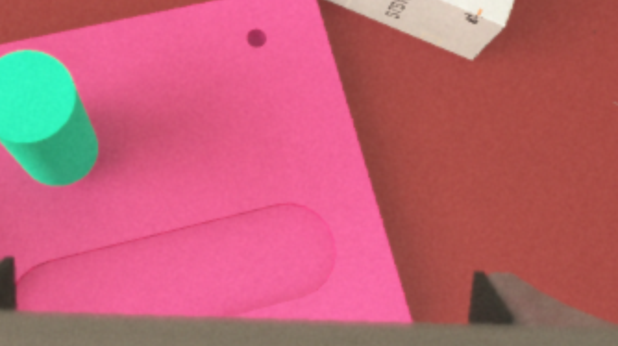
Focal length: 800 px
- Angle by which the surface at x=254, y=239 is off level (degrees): 0
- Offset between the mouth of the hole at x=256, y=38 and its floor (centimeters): 0.7
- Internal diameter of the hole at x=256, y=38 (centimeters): 0.8
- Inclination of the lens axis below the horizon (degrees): 75
